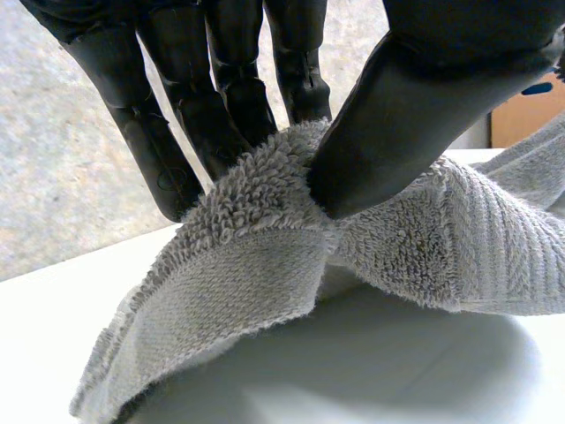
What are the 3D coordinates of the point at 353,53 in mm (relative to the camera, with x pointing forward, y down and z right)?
(878, -412, 179)

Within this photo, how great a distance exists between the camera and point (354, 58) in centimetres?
88.2

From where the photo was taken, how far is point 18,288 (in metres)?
0.48

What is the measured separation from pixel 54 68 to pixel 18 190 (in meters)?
0.19

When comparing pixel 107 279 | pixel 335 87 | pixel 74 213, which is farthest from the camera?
pixel 335 87

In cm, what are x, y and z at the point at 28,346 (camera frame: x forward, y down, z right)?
(34.2, 13.1, -25.4)

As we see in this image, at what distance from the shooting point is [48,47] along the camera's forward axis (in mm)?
513

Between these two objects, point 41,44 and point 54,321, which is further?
point 41,44

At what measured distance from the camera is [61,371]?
0.30 meters

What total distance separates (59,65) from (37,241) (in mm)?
272

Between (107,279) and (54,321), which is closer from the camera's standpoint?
(54,321)

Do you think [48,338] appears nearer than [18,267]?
Yes

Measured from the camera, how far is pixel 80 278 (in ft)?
1.60

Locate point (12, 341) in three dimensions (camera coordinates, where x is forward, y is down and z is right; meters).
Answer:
(0.354, 0.130, -0.279)

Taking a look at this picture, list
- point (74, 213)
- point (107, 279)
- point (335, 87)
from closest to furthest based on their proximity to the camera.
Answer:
point (107, 279), point (74, 213), point (335, 87)

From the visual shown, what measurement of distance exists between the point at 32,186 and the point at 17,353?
0.941 feet

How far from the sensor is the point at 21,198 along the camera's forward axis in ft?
1.69

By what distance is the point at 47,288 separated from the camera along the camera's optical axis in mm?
471

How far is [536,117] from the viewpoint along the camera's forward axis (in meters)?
1.20

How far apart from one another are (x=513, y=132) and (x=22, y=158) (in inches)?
59.04

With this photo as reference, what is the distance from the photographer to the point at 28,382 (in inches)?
11.30

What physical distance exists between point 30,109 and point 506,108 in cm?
145.6

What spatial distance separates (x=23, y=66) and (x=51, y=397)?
46.9 centimetres
